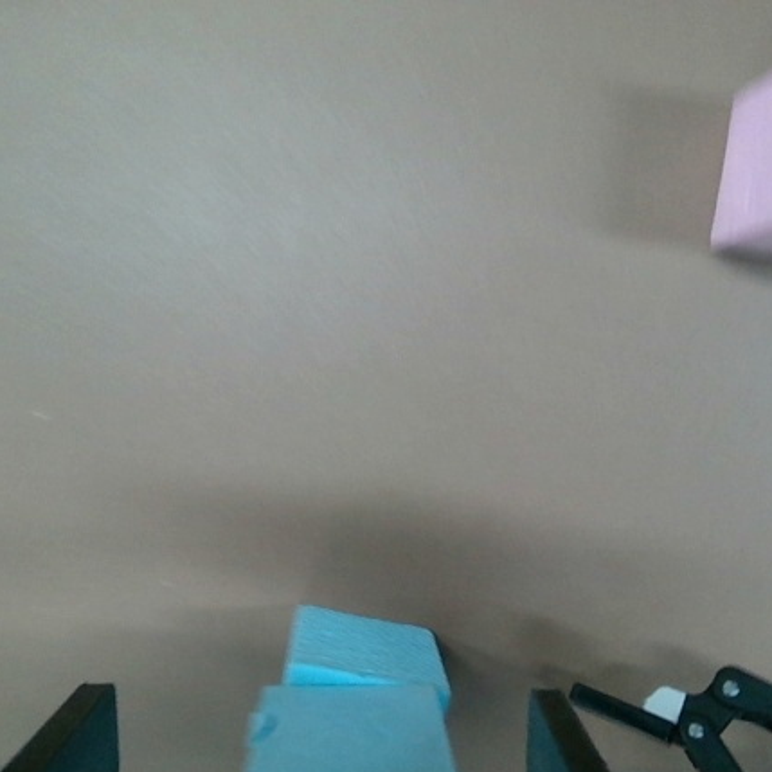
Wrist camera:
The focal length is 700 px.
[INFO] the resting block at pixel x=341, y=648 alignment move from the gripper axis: 1 millimeter left, 27 millimeters down
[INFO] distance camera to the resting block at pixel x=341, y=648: 268 millimeters
